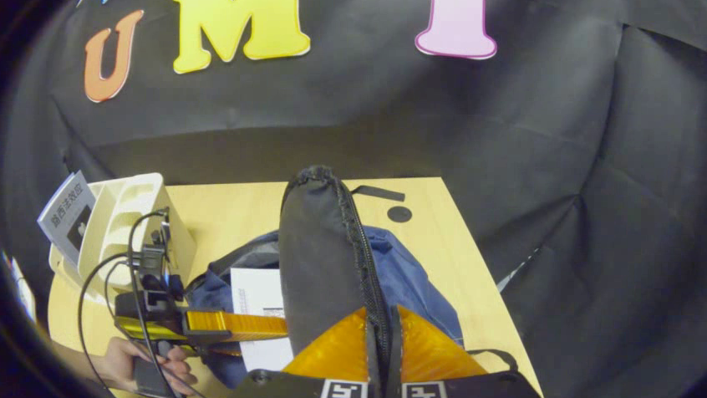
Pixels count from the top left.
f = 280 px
the surface at column 253, row 23 z-depth - 17.5 inches
the surface at column 197, row 73 distance from lens - 20.4 inches
camera depth of the surface at column 279, row 128 - 24.1 inches
camera depth of the surface at column 394, row 347 - 3.7 inches
camera range to the surface at column 189, row 135 - 24.4 inches
estimated depth of the surface at column 256, row 219 - 24.4 inches
viewer distance to the surface at column 213, row 50 - 19.0 inches
